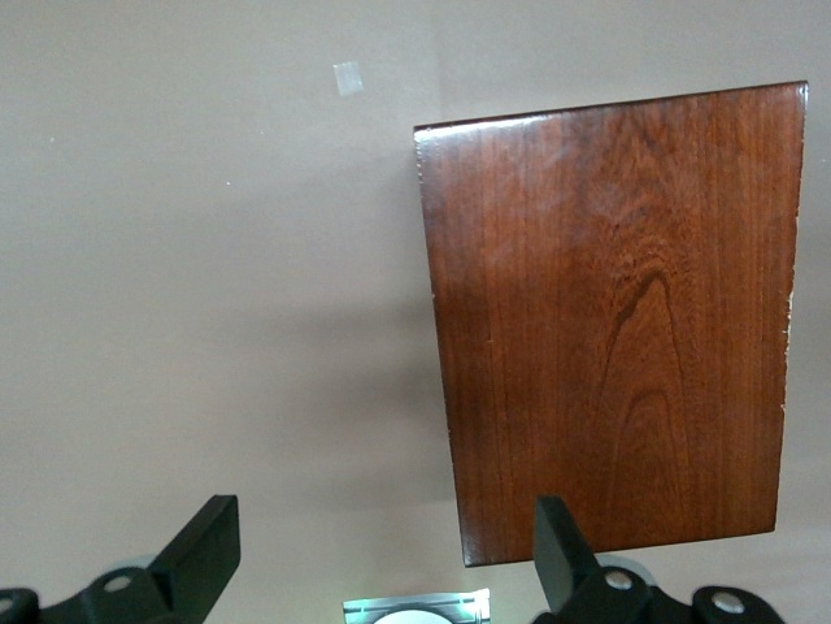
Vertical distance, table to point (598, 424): 8.2 inches
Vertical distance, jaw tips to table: 16.1 inches
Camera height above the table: 21.7 inches
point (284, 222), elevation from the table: 0.0 inches
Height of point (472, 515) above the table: 8.2 inches
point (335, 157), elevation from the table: 0.0 inches
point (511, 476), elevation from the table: 8.2 inches
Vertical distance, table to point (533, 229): 8.2 inches
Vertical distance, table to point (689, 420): 8.1 inches
